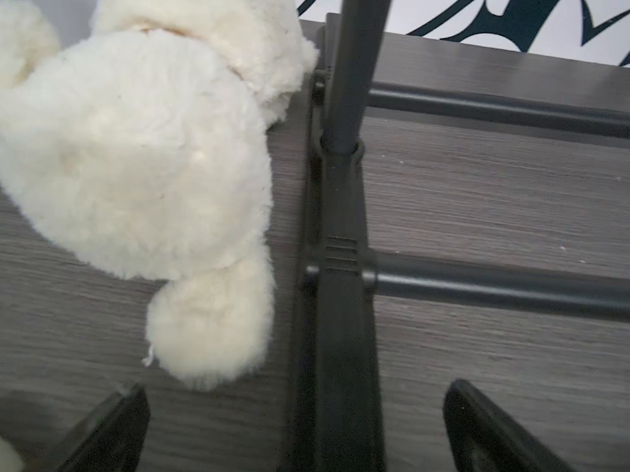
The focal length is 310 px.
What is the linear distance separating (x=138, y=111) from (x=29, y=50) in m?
0.043

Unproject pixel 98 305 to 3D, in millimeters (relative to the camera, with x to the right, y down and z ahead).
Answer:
(-110, 33, 151)

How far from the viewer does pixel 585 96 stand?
366mm

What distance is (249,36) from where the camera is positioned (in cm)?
17.4

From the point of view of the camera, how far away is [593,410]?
6.54 inches

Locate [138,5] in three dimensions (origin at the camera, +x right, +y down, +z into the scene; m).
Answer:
(-0.086, -0.104, 0.140)

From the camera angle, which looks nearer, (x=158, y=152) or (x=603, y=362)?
(x=158, y=152)

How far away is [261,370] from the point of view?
0.488 ft

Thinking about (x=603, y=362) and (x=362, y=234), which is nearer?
(x=362, y=234)

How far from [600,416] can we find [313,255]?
0.515 feet

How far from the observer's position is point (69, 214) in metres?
0.102

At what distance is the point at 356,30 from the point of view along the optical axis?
13.7cm

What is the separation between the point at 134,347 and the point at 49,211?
0.072 metres

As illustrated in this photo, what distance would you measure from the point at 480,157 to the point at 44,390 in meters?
0.316

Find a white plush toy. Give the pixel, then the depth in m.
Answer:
[134,149], 0.103 m

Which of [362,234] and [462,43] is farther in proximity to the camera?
[462,43]

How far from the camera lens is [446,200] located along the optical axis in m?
0.235

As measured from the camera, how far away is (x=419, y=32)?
40.6 cm
